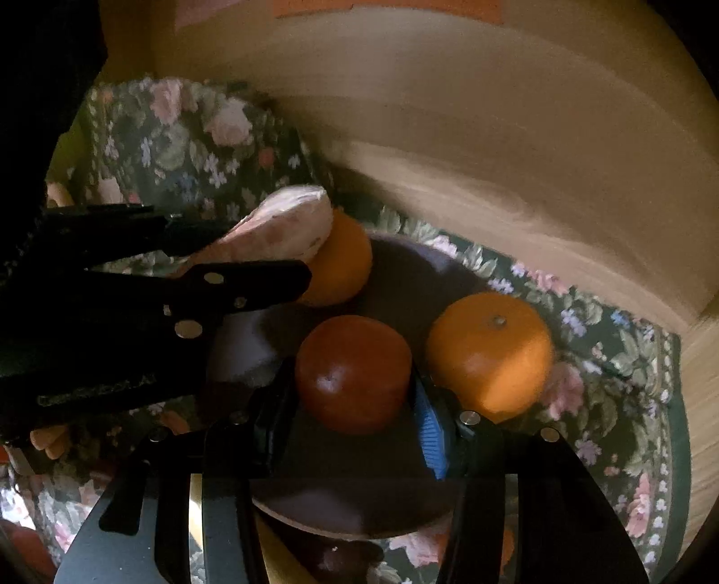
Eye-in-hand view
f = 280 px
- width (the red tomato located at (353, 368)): 4.3 cm
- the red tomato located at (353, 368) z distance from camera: 9.6 cm
